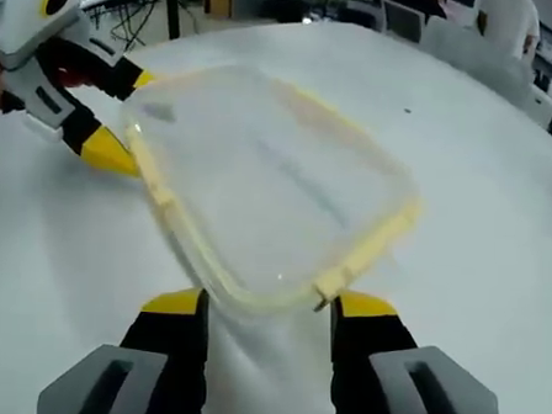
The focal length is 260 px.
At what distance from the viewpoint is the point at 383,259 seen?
0.548 feet

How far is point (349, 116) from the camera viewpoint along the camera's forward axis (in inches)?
11.22

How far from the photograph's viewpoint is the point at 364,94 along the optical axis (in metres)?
0.34

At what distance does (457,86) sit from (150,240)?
2.239 ft

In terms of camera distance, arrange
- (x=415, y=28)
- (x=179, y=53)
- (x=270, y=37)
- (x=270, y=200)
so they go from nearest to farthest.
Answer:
(x=270, y=200)
(x=179, y=53)
(x=270, y=37)
(x=415, y=28)

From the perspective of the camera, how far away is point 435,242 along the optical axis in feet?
0.58

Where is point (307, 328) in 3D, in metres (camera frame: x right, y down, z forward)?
(0.018, 0.068, 0.135)

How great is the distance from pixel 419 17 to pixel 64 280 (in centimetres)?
209.9

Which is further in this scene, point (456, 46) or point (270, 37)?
point (456, 46)

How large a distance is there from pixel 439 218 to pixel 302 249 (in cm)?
13.3

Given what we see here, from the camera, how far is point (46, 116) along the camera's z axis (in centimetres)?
11.0

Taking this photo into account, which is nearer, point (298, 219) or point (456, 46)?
point (298, 219)

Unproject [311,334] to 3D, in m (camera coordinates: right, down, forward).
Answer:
(0.020, 0.071, 0.132)

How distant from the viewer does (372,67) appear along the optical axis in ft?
1.43

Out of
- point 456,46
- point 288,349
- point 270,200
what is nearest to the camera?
point 288,349

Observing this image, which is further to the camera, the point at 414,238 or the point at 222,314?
the point at 414,238

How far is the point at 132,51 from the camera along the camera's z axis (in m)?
0.43

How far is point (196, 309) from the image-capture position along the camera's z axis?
89 millimetres

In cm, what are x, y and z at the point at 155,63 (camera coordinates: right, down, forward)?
(-20.8, -24.4, 36.7)

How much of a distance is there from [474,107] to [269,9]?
4.98 m

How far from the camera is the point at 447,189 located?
22.0 centimetres

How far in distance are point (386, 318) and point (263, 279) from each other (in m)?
0.07

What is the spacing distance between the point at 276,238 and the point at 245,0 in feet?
17.05
